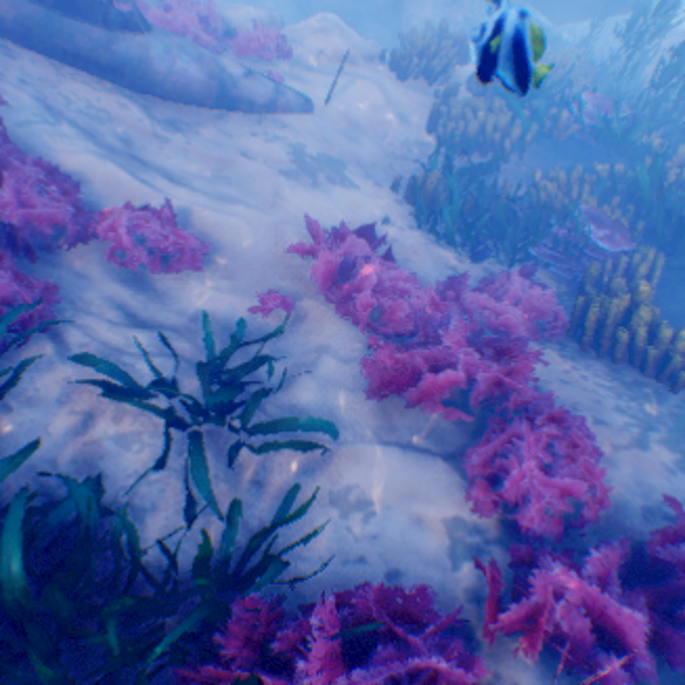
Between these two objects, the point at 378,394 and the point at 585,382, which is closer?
the point at 378,394

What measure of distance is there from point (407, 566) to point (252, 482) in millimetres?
1338

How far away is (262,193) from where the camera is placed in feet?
29.2

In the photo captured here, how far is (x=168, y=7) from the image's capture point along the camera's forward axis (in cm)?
1165

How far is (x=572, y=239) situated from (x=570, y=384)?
307 centimetres

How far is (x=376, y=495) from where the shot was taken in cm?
534

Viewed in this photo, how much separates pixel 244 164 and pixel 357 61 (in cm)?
556

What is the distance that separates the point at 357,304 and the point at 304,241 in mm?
1630

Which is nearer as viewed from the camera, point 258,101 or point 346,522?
point 346,522

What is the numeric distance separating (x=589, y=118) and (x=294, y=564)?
10709 millimetres

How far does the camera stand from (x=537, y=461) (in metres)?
5.38

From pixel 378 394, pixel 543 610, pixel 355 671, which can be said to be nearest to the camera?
pixel 355 671

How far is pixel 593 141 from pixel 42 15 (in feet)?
30.3

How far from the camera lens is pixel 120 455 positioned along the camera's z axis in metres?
5.08

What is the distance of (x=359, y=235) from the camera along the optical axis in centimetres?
817

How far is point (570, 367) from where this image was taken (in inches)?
299

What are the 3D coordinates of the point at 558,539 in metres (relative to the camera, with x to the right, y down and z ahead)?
(1.63, 1.49, 5.16)

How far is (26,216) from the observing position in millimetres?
6374

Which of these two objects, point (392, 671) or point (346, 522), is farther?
point (346, 522)

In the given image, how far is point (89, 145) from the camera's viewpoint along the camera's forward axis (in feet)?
26.7

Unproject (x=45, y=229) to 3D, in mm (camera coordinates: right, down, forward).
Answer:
(-2921, -1115, 6478)

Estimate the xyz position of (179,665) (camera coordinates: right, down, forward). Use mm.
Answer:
(-883, 1734, 3619)

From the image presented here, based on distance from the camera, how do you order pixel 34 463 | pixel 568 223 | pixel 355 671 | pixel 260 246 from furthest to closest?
1. pixel 568 223
2. pixel 260 246
3. pixel 34 463
4. pixel 355 671
